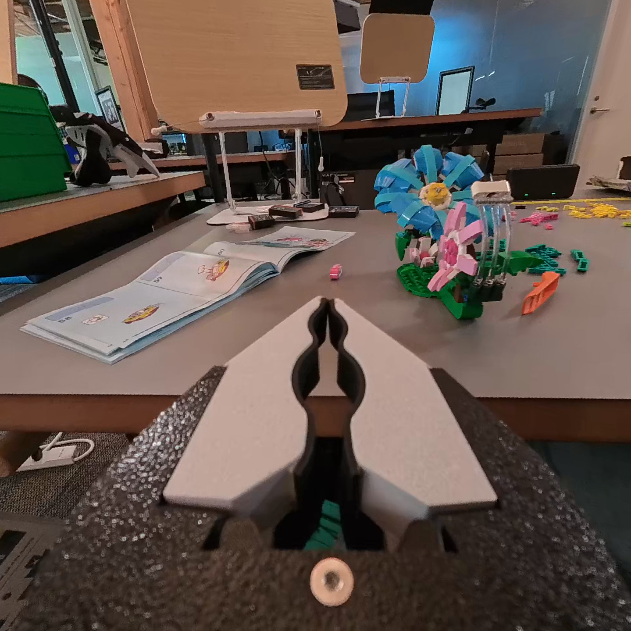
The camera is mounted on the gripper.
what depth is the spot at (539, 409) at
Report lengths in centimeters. 18.4
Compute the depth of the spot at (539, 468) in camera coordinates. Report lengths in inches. 2.6
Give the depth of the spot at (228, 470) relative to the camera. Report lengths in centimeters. 6.8
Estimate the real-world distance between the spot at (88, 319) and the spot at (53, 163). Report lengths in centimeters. 39.7
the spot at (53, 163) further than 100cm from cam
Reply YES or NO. NO
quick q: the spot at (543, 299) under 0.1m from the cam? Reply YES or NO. NO
